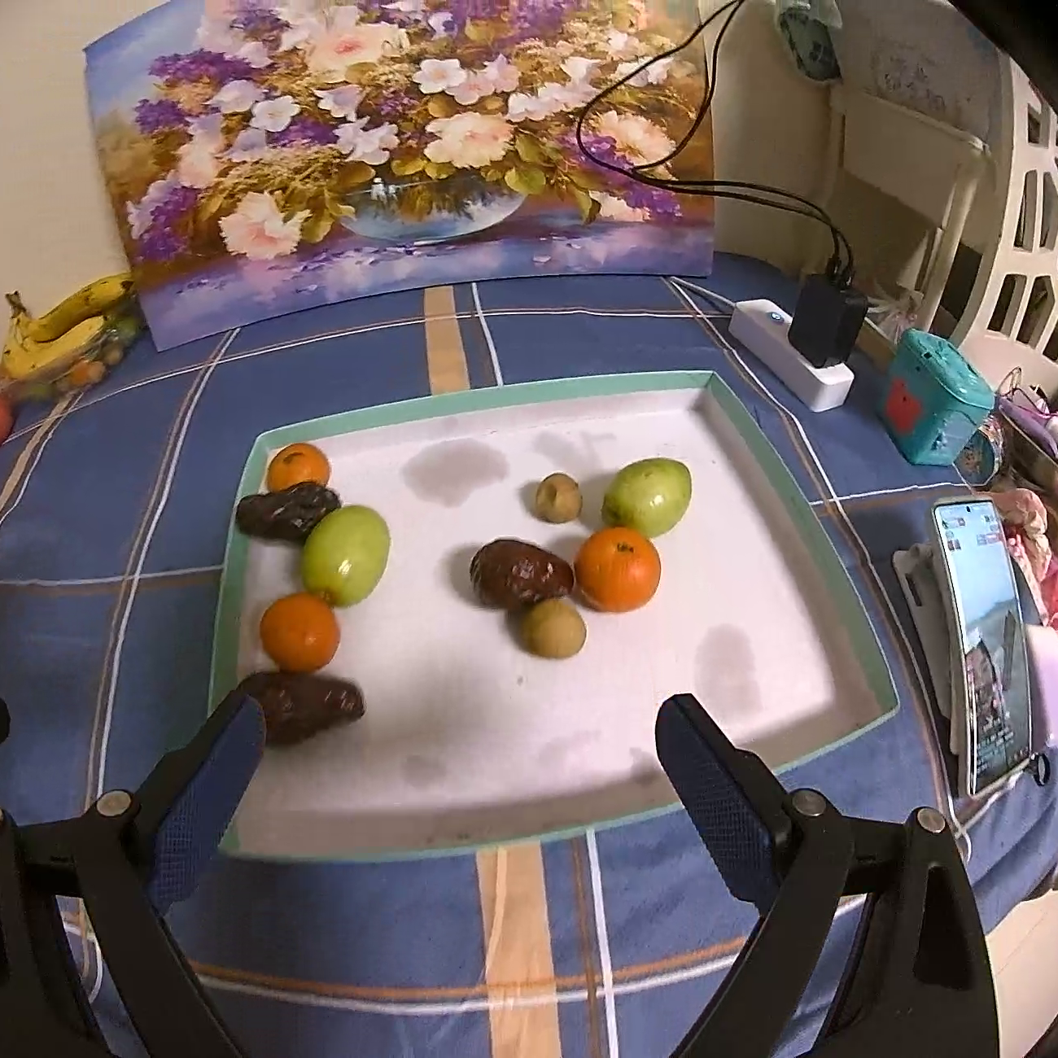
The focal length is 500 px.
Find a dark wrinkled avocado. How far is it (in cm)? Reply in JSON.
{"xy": [510, 574], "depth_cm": 20.8}
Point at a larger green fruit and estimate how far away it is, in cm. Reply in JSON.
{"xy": [343, 560], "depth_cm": 21.4}
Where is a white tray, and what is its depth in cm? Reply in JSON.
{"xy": [479, 740], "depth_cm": 19.6}
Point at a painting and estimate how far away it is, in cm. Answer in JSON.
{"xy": [294, 155], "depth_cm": 31.7}
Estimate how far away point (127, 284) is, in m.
0.381
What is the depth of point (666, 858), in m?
0.159
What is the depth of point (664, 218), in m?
0.368
